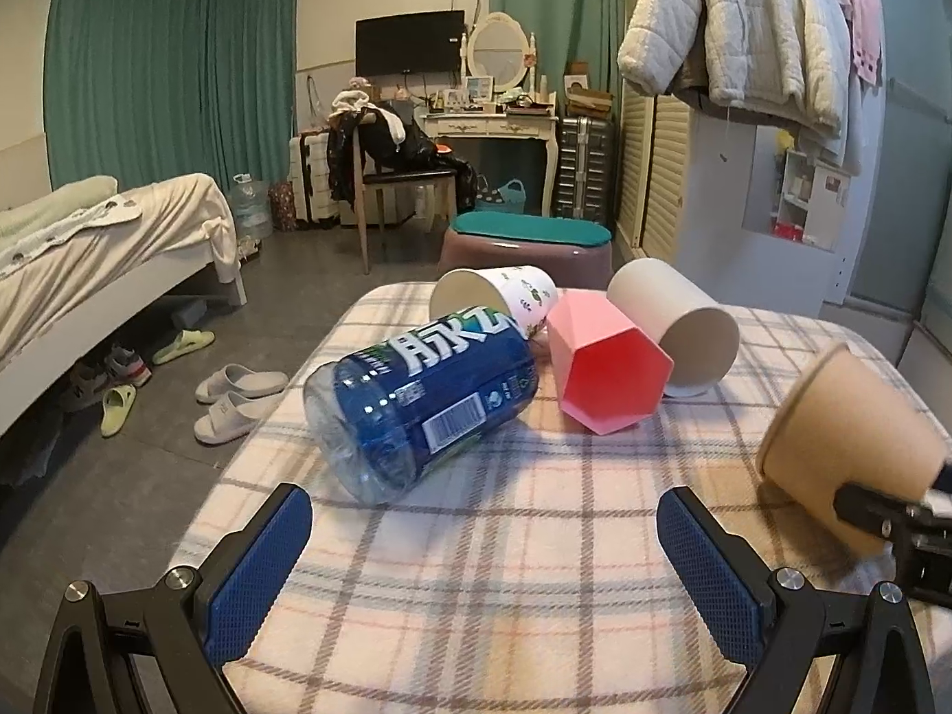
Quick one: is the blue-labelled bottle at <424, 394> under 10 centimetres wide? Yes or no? Yes
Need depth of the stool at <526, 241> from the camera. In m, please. 0.724 metres
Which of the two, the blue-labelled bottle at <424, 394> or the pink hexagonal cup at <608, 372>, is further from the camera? The pink hexagonal cup
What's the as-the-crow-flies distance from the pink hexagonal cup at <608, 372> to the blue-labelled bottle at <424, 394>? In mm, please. 103 millimetres
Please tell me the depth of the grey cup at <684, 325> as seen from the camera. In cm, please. 24.1 centimetres
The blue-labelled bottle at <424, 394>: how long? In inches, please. 4.6 inches
